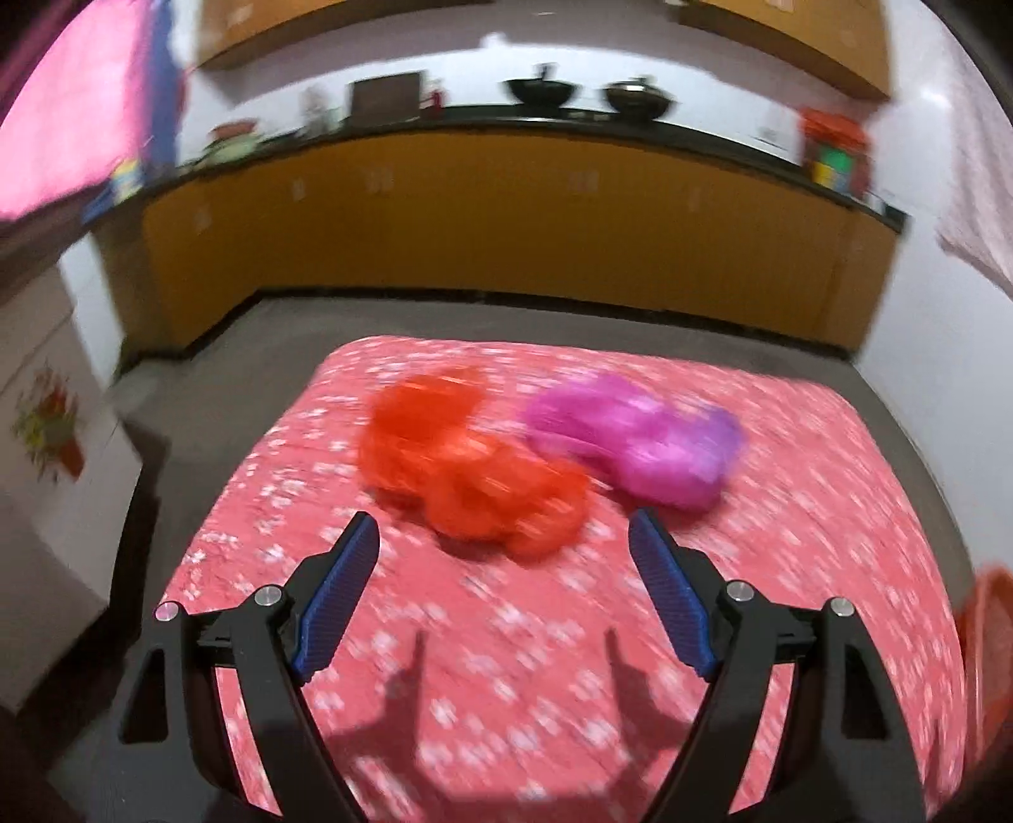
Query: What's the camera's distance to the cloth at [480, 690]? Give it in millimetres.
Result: 136 millimetres
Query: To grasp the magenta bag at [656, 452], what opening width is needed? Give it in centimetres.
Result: 5.6 centimetres
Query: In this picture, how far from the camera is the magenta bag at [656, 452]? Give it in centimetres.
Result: 19.1 centimetres
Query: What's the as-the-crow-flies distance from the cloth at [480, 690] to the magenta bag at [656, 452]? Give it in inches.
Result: 5.6 inches
